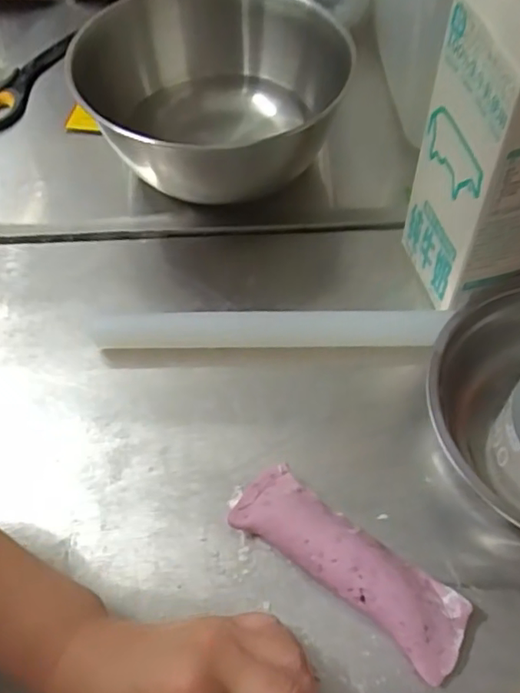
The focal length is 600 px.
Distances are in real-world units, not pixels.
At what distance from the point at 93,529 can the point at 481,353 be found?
0.281 meters

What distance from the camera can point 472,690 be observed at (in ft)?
1.032

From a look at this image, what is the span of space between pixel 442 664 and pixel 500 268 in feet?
0.841

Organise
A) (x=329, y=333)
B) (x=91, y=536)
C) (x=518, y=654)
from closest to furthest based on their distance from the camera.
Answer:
(x=518, y=654) < (x=91, y=536) < (x=329, y=333)

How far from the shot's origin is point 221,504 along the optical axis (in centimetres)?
38.1

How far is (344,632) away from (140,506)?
0.150m

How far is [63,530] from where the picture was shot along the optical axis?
1.233ft

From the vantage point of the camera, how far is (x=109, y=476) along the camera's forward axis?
397 mm

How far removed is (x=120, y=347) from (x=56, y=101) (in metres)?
0.307

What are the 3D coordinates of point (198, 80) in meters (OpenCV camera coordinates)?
(-0.055, -0.243, 0.585)

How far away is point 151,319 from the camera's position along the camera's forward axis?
446 mm

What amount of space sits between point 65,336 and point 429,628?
0.326m

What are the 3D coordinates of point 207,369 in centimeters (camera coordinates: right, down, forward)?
(-3.8, 1.8, 44.4)

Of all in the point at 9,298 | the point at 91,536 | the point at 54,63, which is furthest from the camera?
the point at 54,63

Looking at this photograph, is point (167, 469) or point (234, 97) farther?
point (234, 97)

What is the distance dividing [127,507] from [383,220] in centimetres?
30.8

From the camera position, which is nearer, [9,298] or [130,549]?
[130,549]

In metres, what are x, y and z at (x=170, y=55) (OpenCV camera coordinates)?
(-0.078, -0.257, 0.568)

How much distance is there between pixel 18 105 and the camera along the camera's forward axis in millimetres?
634

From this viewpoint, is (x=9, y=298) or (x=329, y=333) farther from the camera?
(x=9, y=298)

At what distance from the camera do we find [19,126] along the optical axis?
0.619 m

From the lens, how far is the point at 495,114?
12.66 inches

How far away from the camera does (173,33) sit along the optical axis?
22.00 inches
